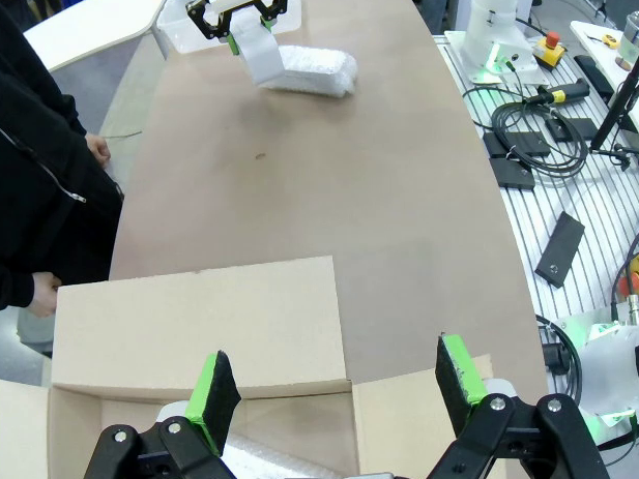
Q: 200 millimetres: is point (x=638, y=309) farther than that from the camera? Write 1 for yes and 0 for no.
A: 1
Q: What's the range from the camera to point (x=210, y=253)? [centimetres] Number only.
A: 51.3
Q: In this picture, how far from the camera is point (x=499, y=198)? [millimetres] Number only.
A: 508
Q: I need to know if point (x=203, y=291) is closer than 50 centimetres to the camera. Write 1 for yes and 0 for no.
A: 1
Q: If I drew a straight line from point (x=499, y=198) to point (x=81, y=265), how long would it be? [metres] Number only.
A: 0.804
